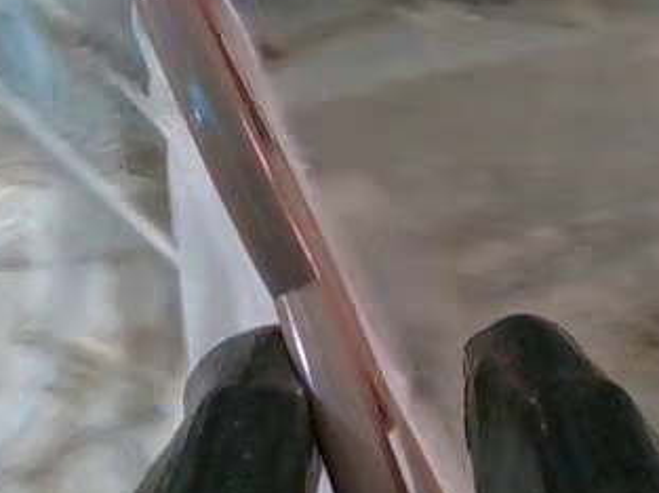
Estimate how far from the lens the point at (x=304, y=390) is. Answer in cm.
8 cm from the camera.
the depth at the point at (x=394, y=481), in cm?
Estimated at 8 cm.
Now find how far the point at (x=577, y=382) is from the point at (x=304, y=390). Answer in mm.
My estimate is 26 mm.
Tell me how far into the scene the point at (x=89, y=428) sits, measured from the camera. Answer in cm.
Somewhere near 109 cm.
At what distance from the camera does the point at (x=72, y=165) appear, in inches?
It's roughly 34 in from the lens.
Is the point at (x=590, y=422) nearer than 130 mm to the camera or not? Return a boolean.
true
